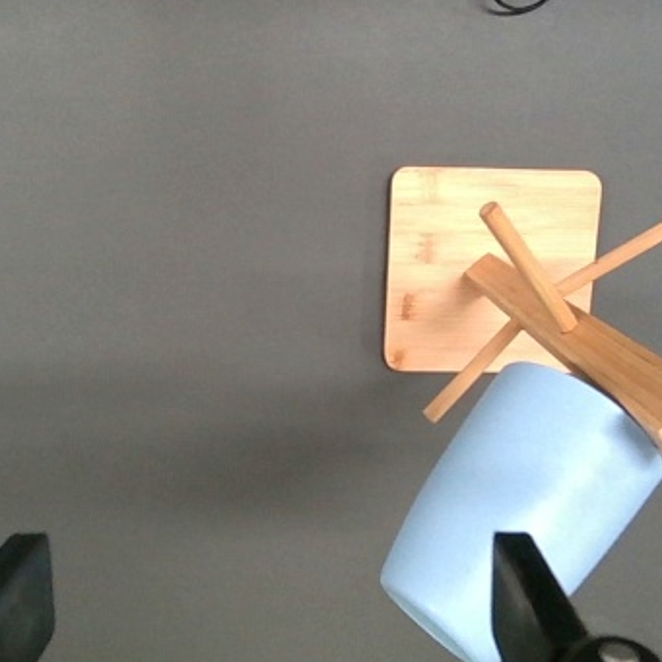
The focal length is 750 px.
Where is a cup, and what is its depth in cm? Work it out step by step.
Location: (548, 461)
Endpoints: (427, 629), (603, 394)
Apparent size = sqrt((603 - 427)**2 + (629 - 394)**2) = 294 px
Real size ~ 11.0 cm
Depth = focal length * real size / apparent size = 750 * 11.0 / 294 = 28.1 cm
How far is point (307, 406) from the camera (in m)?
0.611
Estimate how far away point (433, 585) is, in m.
0.274
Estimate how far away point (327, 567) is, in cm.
63.9
